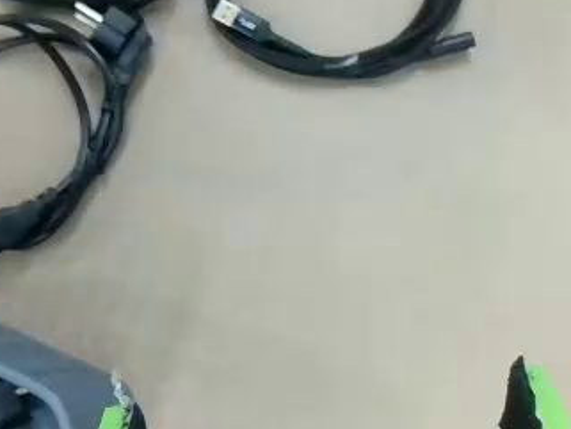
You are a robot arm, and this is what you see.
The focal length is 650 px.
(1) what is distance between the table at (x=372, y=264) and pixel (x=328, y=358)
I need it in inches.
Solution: approx. 2.3 inches
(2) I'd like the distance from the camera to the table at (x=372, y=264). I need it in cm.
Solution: approx. 36.7 centimeters
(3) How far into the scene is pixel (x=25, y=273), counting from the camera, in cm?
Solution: approx. 37.9 centimeters
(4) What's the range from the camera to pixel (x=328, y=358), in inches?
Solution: approx. 14.2 inches
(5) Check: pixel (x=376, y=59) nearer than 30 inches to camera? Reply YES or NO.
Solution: YES
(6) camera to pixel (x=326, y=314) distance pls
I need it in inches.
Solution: approx. 14.3 inches
